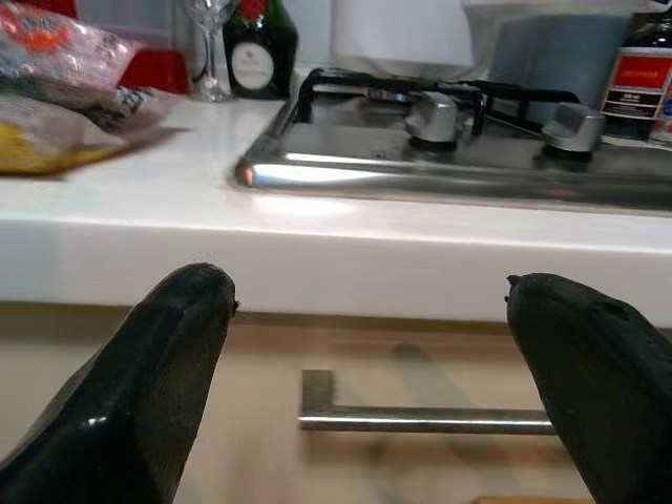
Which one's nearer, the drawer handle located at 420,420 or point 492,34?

The drawer handle located at 420,420

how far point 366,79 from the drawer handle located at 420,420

37.3 centimeters

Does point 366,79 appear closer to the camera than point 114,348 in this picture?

No

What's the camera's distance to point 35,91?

21.8 centimeters

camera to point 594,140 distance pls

24.2 centimeters

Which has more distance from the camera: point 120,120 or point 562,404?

Point 120,120

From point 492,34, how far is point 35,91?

41.3 centimeters

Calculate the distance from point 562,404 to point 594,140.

21.1 centimeters

